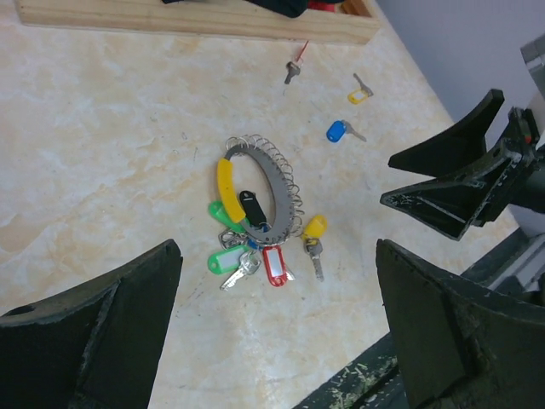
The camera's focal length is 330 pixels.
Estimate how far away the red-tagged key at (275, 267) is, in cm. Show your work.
Real size ≈ 4.4 cm
Edges: (271, 246), (279, 285)
Apparent size = √((279 − 271)² + (285 − 246)²) = 40 px
Distance from the camera = focal length × real size / apparent size = 330 × 4.4 / 40 = 36.3 cm
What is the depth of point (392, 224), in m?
0.490
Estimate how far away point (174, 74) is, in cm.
41.6
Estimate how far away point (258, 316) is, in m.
0.341
